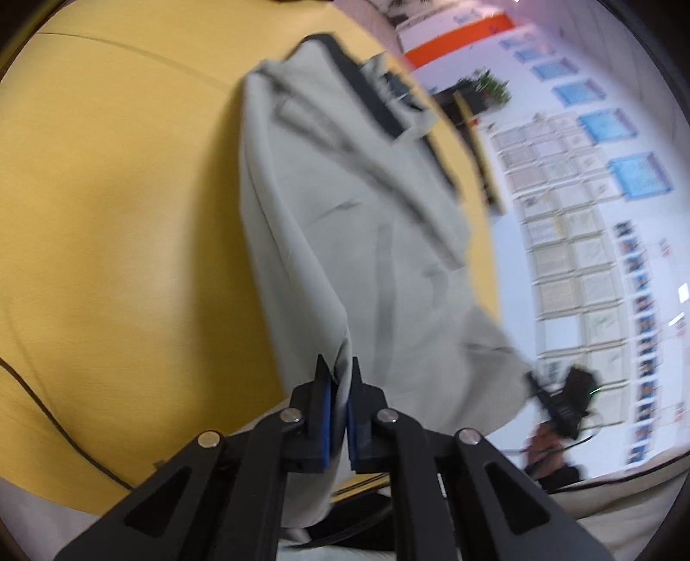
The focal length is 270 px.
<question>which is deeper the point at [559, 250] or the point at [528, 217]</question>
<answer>point at [528, 217]</answer>
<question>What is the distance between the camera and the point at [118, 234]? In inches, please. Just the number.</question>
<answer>5.4</answer>
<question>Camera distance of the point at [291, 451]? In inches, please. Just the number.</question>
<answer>2.7</answer>
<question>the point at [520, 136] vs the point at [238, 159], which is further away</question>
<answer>point at [520, 136]</answer>
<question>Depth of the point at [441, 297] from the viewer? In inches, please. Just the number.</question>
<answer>17.7</answer>
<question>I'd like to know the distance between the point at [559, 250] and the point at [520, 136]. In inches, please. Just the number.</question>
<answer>47.6</answer>
